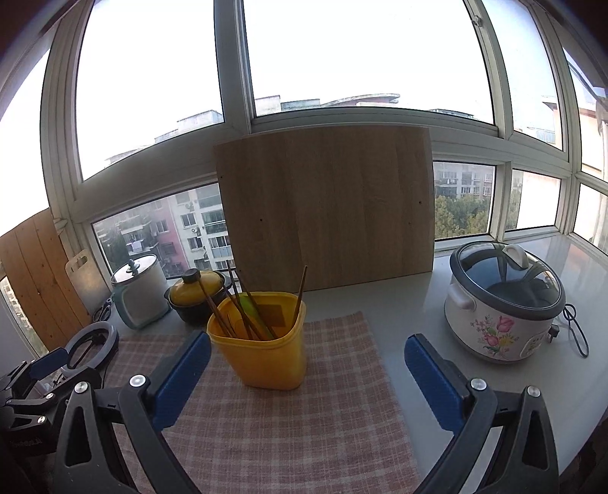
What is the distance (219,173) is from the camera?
50.2 cm

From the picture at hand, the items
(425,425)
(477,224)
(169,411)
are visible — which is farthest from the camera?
(477,224)

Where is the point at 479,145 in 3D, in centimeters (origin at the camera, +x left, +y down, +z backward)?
(-55.1, -37.8, -51.7)

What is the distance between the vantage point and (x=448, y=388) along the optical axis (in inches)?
2.56

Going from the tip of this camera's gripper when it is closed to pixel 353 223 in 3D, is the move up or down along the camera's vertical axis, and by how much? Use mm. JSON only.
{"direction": "up", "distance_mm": 137}

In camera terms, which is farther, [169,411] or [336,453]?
[336,453]

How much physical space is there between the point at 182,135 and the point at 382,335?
2.237 feet

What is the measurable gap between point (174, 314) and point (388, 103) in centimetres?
87.0

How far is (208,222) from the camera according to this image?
666mm

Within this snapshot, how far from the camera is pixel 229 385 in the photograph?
1.234 ft

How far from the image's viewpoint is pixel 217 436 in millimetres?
280

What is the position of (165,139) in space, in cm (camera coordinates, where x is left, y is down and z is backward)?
(38.9, -34.5, -49.3)

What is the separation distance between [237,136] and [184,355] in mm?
554

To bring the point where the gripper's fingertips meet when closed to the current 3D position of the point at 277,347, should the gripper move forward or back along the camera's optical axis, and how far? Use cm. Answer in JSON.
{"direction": "forward", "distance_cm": 15.6}

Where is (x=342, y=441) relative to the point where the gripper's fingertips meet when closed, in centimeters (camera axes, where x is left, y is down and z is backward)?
(-5.2, 22.1, -13.7)

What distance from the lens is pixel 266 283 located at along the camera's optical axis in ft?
2.004

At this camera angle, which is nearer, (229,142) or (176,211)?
(229,142)

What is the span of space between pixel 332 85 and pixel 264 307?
0.596 m

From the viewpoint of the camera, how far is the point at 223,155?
48.7 centimetres

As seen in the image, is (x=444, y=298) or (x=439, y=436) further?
(x=444, y=298)

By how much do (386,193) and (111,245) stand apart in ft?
3.111

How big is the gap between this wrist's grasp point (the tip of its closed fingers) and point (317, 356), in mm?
327

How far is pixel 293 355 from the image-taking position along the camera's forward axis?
0.320m

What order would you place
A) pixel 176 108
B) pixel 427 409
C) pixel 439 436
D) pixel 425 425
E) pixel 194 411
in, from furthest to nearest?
1. pixel 176 108
2. pixel 194 411
3. pixel 427 409
4. pixel 425 425
5. pixel 439 436

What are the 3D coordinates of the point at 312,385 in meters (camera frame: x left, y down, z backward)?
(-0.011, 0.209, -0.367)

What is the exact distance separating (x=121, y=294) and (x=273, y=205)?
46.2 cm

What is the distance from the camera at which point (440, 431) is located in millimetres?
242
